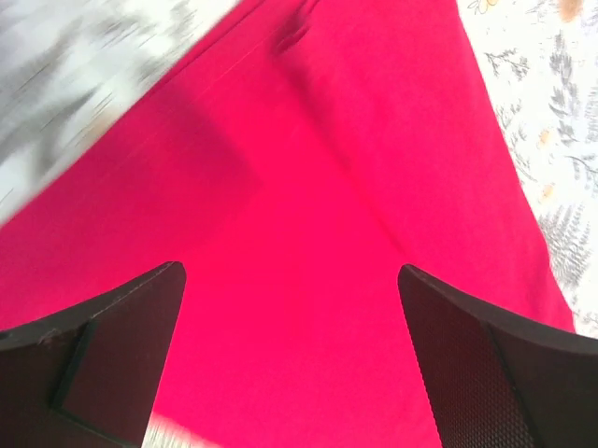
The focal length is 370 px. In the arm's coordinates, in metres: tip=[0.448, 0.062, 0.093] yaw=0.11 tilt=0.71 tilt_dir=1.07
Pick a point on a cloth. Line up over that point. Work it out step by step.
Cloth: at (308, 233)
Spot straight below the gripper: (227, 218)
Error right in the picture ≈ 0.055 m
Error up in the picture ≈ -0.017 m
Picture right, in the arm's axes = (cos(yaw), sin(yaw)) = (cos(0.11), sin(0.11)) = (0.994, 0.110)
Picture up, in the arm's axes = (-sin(yaw), cos(yaw)) = (-0.110, 0.994)
Move = error right × picture right + error up × picture up = 0.055 × (0.994, 0.110) + (-0.017) × (-0.110, 0.994) = (0.057, -0.011) m
Target = tip + move = (0.448, 0.062) + (0.057, -0.011) = (0.505, 0.051) m
Distance to move = √(0.057² + (-0.011)²) = 0.058 m
Already lined up (within 0.02 m)? 0.058 ≥ 0.02, so no
